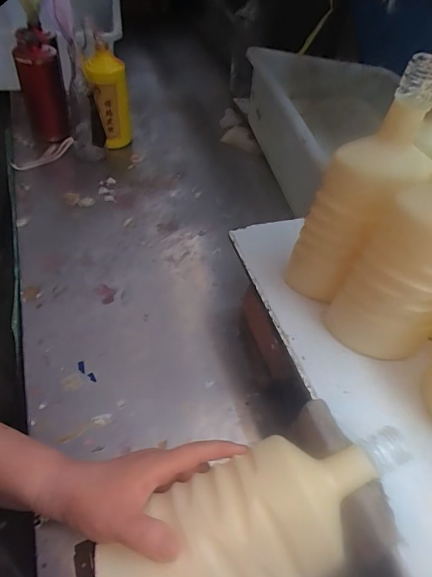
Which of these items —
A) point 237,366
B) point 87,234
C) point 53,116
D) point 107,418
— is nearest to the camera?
point 107,418

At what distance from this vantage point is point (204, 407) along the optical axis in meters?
0.493

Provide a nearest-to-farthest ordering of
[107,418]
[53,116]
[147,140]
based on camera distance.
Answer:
[107,418]
[53,116]
[147,140]

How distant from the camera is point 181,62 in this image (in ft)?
3.292

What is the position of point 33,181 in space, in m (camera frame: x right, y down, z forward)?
(-0.327, -0.191, 0.705)

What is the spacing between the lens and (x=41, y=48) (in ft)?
2.150

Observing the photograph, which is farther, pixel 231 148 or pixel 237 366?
pixel 231 148

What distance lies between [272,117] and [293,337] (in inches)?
17.90

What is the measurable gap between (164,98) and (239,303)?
25.38 inches

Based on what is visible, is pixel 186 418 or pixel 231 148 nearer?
pixel 186 418

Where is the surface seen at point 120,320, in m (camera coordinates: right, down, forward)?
(-0.134, 0.044, 0.557)

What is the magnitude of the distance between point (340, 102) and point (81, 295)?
0.653 metres

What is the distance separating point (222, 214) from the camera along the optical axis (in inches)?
28.51

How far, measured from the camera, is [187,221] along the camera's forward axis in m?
0.704

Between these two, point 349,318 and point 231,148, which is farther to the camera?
point 231,148

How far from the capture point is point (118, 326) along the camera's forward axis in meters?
0.552

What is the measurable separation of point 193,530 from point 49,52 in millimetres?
724

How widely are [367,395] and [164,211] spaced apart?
46.1 centimetres

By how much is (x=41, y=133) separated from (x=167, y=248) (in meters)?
0.383

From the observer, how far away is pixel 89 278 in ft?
1.933

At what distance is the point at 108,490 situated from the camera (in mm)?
307

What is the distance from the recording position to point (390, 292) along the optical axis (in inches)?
14.50

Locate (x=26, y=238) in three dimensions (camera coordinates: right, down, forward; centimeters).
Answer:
(-30.0, -7.9, 62.4)
